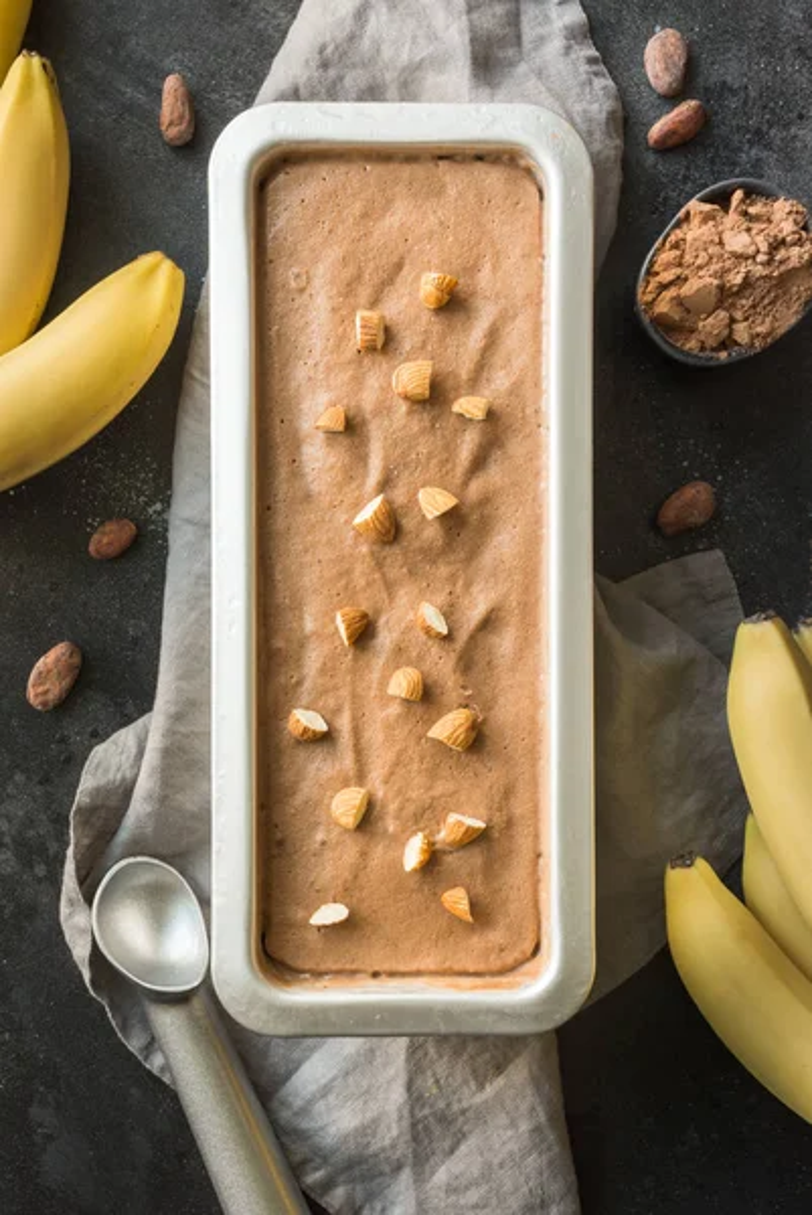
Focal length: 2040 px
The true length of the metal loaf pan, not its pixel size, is 28.5 cm.
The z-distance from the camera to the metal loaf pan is 63.3 cm.
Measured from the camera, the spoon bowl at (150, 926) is 70.3 cm away.
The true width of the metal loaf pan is 11.3 cm.
